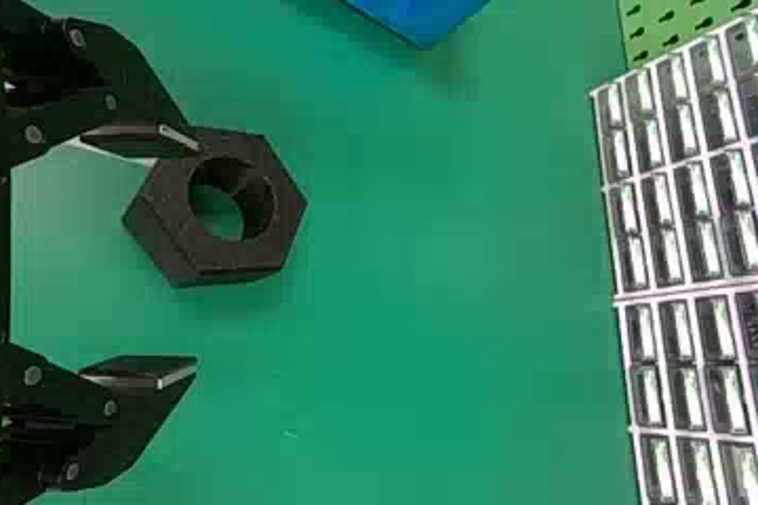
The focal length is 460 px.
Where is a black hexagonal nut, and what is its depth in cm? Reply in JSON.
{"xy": [198, 257], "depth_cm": 23.8}
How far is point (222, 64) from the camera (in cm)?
32.5
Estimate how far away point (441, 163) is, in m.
0.453
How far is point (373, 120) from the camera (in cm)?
40.7
